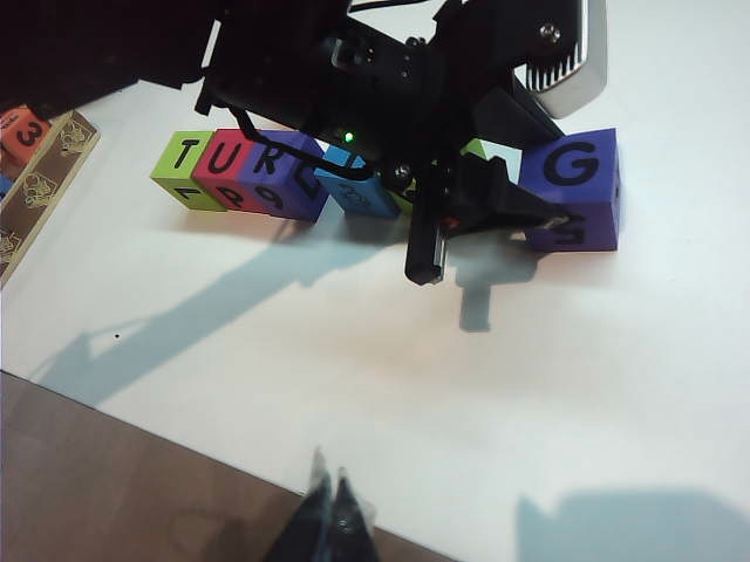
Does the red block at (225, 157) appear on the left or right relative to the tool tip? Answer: Left
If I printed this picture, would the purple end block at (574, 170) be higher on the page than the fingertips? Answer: Yes
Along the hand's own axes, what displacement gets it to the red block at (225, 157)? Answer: 12.6cm to the left, 6.1cm down, 35.8cm forward
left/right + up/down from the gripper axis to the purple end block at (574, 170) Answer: 11.0cm to the right, 2.1cm down
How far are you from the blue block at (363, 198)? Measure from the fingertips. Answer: 30.4cm
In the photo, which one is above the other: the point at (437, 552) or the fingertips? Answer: The fingertips
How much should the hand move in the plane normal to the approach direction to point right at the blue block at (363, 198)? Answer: 1.0cm to the left, 6.9cm down
